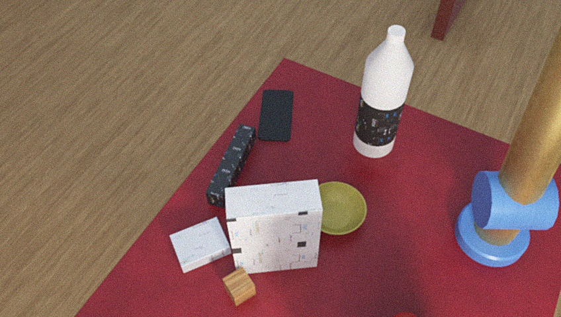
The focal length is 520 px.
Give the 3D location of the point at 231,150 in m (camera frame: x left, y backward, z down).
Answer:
(0.101, -1.084, -0.017)

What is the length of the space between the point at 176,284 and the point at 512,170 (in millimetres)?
612

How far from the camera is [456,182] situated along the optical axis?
1083mm

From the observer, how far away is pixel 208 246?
973mm

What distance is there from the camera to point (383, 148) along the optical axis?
1.10m

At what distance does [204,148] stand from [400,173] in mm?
1371

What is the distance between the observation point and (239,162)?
1067 millimetres

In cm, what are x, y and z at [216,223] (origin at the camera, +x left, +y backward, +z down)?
(12.3, -100.1, 12.5)

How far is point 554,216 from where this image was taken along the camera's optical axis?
85.4cm

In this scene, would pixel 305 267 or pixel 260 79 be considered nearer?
pixel 305 267

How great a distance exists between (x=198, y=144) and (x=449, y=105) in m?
1.19

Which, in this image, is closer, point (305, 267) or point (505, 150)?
point (305, 267)

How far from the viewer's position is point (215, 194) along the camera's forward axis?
1.02m

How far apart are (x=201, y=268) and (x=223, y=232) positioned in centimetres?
7.8

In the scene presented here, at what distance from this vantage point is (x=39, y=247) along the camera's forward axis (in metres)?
2.05

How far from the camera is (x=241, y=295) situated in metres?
0.91

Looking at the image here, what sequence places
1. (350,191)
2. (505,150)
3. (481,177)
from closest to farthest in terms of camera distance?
(481,177) < (350,191) < (505,150)
